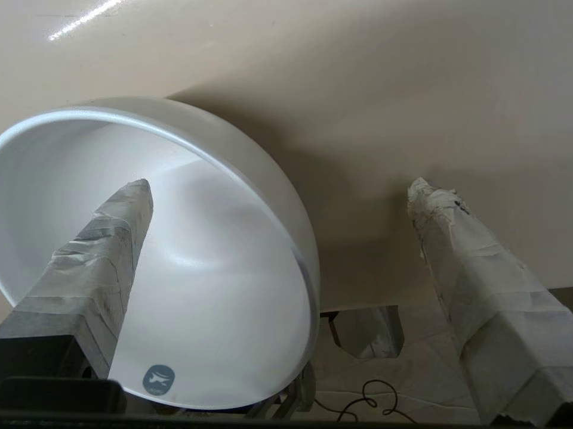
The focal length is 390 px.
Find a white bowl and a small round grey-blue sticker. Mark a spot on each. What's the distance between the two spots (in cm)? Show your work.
White bowl: pixel (221, 317), depth ≈ 14.0 cm
Small round grey-blue sticker: pixel (160, 374), depth ≈ 13.6 cm
Difference across the image ≈ 2.9 cm
Depth difference = 14.0 - 13.6 = 0.4 cm
Straight-line distance = √(difference across the image² + depth difference²) = √(2.9² + 0.4²) = 2.9 cm
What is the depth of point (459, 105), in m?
0.123
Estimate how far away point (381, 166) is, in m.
0.140
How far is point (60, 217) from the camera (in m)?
0.134
